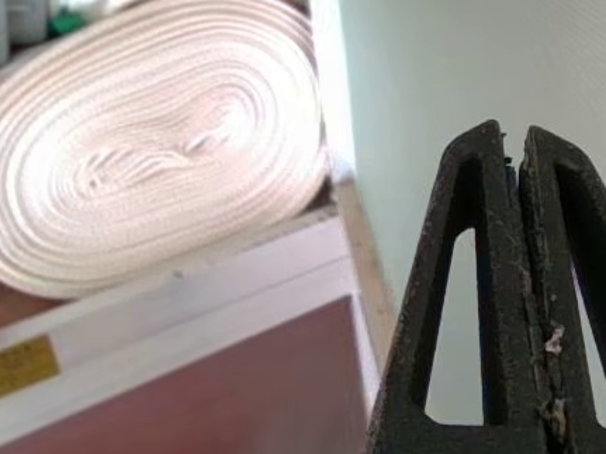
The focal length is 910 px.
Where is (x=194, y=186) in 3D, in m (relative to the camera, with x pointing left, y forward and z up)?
(0.077, 0.705, 0.032)

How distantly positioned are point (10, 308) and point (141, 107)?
16.7cm

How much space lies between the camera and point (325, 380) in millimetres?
795

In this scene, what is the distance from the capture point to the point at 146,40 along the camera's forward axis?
649 millimetres

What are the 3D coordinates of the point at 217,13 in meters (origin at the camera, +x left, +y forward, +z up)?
(0.058, 0.659, 0.153)

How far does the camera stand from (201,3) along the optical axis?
65.5 cm

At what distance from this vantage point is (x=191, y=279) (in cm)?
69.0

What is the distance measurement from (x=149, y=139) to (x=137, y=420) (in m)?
0.211

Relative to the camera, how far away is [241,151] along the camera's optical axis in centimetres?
71.2

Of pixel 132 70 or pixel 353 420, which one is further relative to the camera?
pixel 353 420

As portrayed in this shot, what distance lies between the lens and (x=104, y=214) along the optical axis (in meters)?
0.680

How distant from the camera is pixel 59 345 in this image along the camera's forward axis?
0.657 metres

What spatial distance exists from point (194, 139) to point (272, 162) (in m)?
0.064

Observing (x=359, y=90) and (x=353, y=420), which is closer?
(x=359, y=90)

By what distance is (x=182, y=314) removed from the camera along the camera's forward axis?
69.5 centimetres

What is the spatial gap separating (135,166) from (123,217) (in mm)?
38
